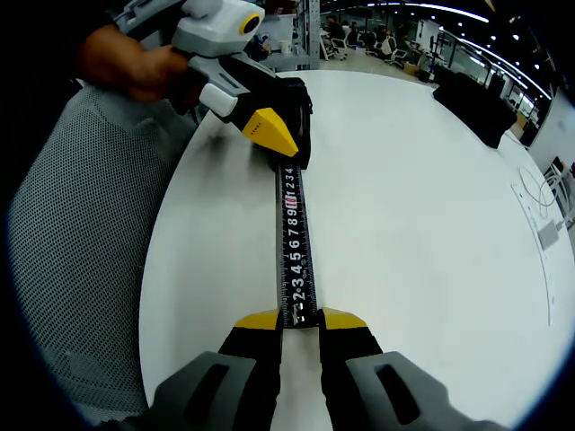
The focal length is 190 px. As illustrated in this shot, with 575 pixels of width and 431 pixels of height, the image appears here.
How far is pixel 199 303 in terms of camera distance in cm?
13.1

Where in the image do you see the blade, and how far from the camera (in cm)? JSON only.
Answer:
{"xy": [294, 247], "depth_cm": 13.7}

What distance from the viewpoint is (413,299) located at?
123mm

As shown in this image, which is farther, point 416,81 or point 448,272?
point 416,81

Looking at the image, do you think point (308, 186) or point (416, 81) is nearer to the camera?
point (308, 186)

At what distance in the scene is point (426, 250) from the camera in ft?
0.468

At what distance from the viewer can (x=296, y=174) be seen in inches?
6.90

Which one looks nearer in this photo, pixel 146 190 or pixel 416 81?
pixel 146 190

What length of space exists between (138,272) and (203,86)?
0.203 metres

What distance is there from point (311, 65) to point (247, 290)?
1.025 m

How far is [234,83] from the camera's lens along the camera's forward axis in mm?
132

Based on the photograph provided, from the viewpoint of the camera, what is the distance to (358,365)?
0.171ft

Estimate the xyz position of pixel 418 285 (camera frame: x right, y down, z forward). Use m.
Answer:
(0.103, 0.054, 0.128)

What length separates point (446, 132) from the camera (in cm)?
24.7

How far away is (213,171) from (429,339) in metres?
0.278

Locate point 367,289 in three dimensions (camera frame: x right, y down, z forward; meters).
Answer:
(0.056, 0.053, 0.131)

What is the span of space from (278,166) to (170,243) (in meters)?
0.134

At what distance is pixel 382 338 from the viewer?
11.1 centimetres

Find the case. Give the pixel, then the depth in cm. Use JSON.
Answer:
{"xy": [292, 108], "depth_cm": 15.1}
